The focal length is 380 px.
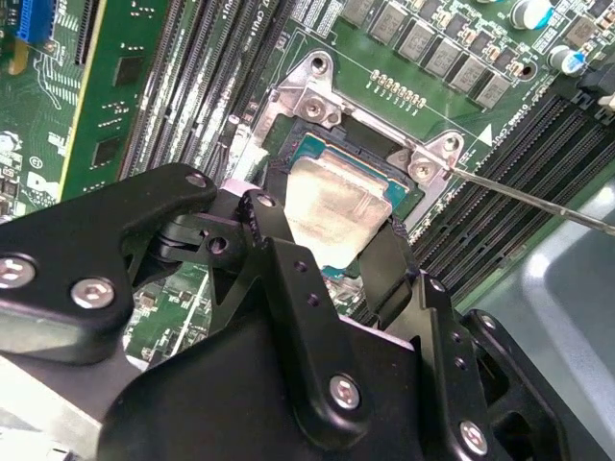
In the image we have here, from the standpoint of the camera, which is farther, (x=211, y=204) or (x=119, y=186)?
(x=211, y=204)

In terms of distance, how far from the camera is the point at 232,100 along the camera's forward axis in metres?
0.13

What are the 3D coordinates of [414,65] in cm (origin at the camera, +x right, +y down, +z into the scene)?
(3.6, -5.4, 12.6)

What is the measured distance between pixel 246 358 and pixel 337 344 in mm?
17

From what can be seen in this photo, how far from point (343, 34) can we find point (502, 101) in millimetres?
60

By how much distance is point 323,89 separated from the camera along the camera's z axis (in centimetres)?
13.0

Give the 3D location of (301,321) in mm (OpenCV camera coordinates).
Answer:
(-1, 17, 71)

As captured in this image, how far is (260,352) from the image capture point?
2.73 inches

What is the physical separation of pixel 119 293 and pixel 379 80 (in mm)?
106

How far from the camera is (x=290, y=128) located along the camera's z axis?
0.452 ft

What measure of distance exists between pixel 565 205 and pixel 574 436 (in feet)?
0.33

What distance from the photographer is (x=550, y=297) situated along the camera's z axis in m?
0.15

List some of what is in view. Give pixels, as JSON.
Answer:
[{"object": "thin steel wire locking lever", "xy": [538, 200]}]

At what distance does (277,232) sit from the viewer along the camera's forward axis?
0.328 feet

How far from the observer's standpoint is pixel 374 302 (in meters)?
0.13

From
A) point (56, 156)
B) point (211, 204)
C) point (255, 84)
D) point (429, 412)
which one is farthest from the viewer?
point (56, 156)

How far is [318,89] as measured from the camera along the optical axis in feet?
0.43

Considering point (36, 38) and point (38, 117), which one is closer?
point (36, 38)
